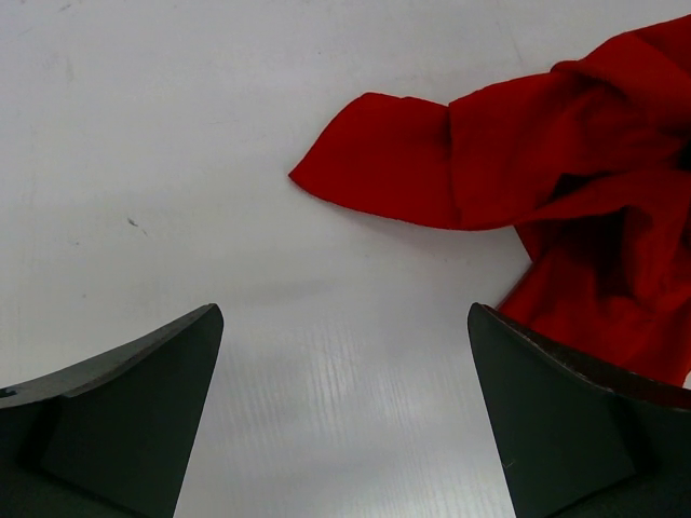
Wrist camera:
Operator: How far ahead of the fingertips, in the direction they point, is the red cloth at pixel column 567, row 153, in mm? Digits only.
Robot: 134
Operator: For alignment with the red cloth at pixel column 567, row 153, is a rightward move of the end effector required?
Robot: yes
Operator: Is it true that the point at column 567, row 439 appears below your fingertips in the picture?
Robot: yes
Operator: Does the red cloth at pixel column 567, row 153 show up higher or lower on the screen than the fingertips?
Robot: higher
